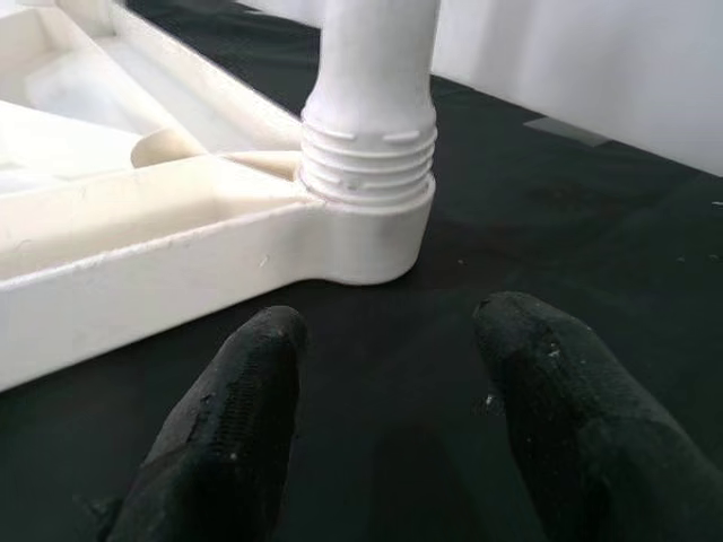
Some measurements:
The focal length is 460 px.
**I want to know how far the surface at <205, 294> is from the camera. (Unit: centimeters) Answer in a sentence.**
The surface at <205, 294> lies at roughly 17.5 cm from the camera.

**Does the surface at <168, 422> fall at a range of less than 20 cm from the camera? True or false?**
True.

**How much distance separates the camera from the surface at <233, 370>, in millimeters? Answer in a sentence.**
Relative to the camera, the surface at <233, 370> sits at a depth of 72 mm.

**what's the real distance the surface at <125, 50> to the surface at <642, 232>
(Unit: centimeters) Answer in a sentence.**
In the real scene, the surface at <125, 50> and the surface at <642, 232> are separated by 45.4 cm, point to point.

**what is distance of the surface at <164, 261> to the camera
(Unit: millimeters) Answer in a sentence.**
Measured from the camera, the surface at <164, 261> is 155 mm away.

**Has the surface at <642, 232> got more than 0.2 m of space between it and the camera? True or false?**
True.

